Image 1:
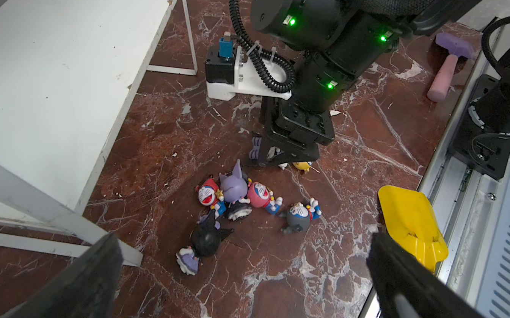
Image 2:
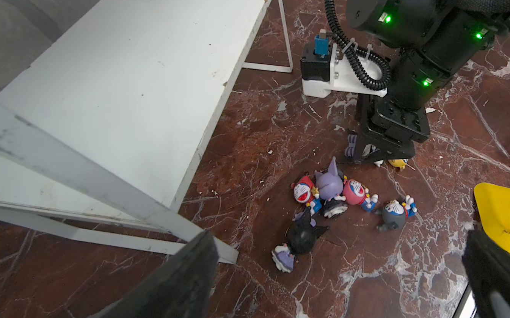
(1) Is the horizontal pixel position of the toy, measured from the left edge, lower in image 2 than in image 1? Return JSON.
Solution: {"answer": "no"}
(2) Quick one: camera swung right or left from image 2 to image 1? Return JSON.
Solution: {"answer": "right"}
